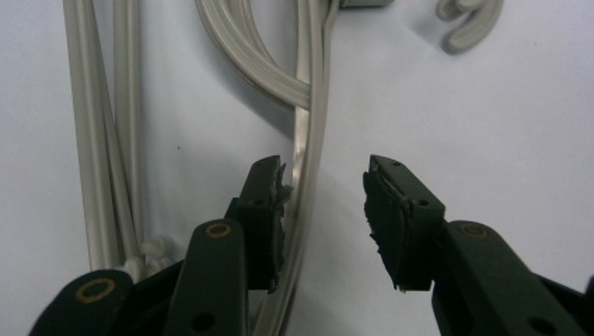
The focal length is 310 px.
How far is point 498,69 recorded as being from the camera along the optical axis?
150 mm

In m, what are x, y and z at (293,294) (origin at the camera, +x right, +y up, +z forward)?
(-0.001, -0.060, 0.146)

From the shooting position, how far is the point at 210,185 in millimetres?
148

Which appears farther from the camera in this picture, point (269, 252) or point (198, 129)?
point (198, 129)

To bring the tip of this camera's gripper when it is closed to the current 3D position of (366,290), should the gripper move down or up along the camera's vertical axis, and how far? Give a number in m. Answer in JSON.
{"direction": "down", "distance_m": 0.051}

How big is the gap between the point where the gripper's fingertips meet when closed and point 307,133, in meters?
0.023

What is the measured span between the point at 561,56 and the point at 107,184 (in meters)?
0.227

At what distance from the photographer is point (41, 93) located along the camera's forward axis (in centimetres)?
14.8

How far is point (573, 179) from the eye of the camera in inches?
5.91

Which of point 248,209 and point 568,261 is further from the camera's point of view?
point 568,261

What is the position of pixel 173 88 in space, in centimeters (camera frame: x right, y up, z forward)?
(-6.0, 3.9, 14.8)

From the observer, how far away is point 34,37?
0.148m

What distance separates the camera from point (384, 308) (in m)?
0.148

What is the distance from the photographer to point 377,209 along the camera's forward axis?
93 mm

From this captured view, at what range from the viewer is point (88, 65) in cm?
14.5

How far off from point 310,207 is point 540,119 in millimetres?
123

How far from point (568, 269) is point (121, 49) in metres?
0.245

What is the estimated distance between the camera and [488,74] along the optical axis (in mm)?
150

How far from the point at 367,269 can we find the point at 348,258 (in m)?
0.011

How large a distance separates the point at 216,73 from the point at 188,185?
0.056 meters

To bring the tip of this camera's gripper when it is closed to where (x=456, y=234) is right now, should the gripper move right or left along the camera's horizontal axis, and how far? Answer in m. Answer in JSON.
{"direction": "right", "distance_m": 0.028}

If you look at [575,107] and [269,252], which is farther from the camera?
[575,107]

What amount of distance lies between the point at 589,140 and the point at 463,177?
66mm

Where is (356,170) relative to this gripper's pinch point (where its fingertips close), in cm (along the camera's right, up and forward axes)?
(2.1, 0.8, 3.6)

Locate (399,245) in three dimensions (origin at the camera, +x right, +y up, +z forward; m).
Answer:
(0.026, -0.020, 0.077)
